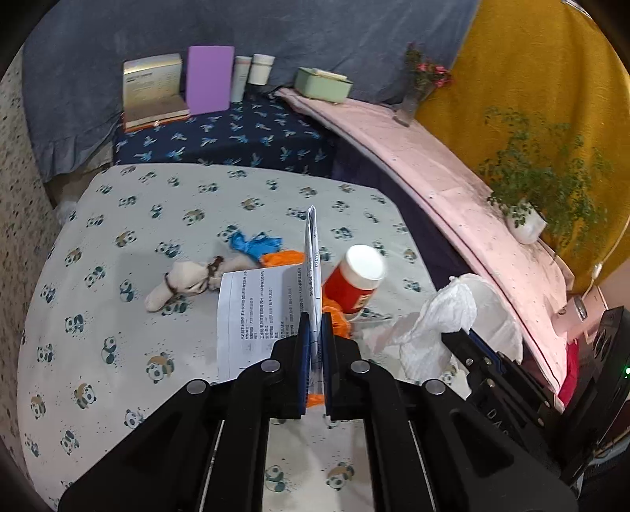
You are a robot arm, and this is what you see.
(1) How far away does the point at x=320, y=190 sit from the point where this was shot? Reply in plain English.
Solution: The point at x=320, y=190 appears at a camera distance of 0.472 m.
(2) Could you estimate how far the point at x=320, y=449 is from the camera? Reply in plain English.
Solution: The point at x=320, y=449 lies at roughly 0.199 m from the camera.
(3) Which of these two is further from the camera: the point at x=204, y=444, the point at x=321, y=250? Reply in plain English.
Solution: Of the point at x=204, y=444 and the point at x=321, y=250, the more remote from the camera is the point at x=321, y=250.
